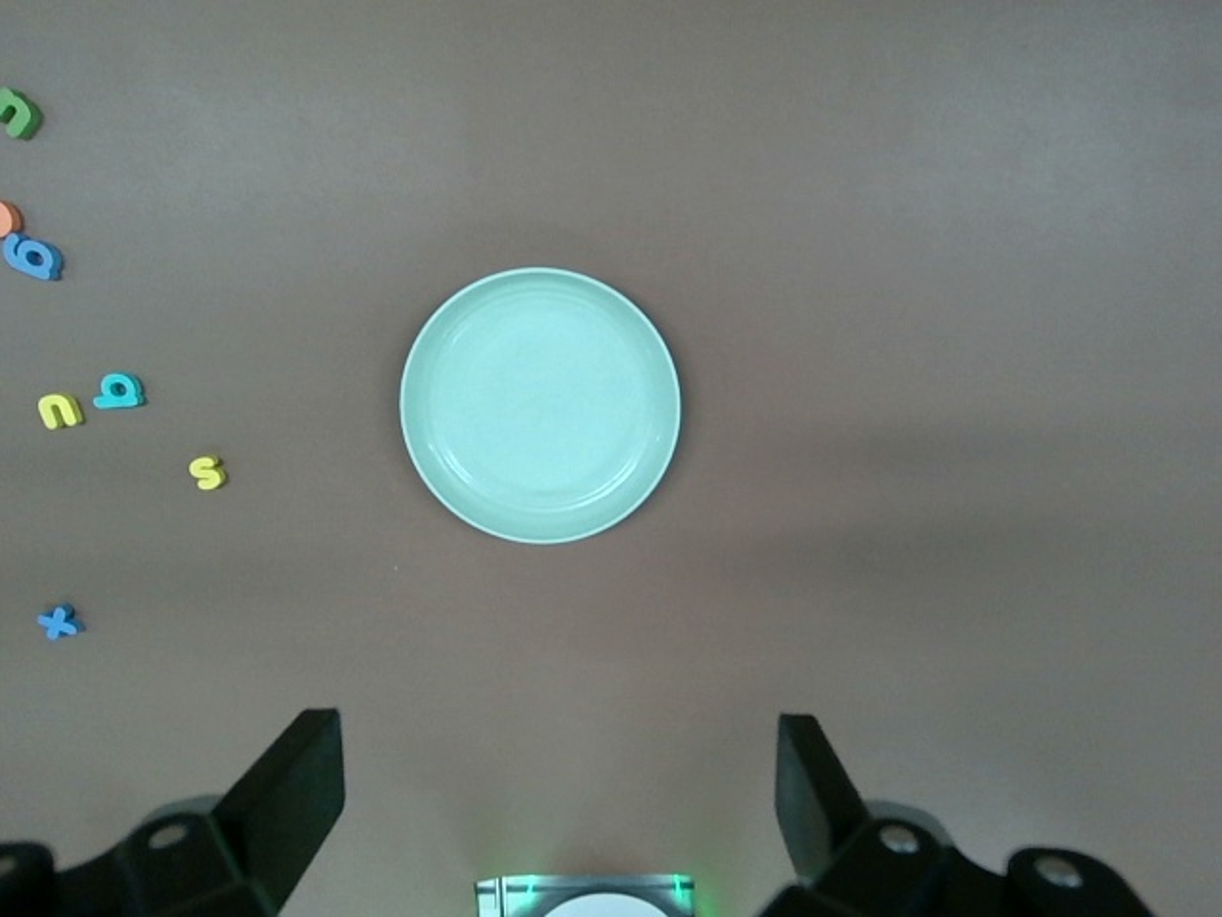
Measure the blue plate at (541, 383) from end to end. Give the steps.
True size ≈ 19.7 cm
Endpoints: (401, 405), (678, 405)
Apparent size = 678 - 401 = 277 px
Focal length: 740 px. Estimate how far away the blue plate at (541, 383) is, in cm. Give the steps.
Depth = focal length * true size / apparent size = 740 * 19.7 / 277 = 52.6 cm
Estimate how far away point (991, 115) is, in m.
0.50
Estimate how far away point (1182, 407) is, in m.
0.56
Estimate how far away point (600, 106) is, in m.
0.50
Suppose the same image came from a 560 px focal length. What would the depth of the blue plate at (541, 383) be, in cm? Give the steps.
Depth = focal length * true size / apparent size = 560 * 19.7 / 277 = 39.8 cm
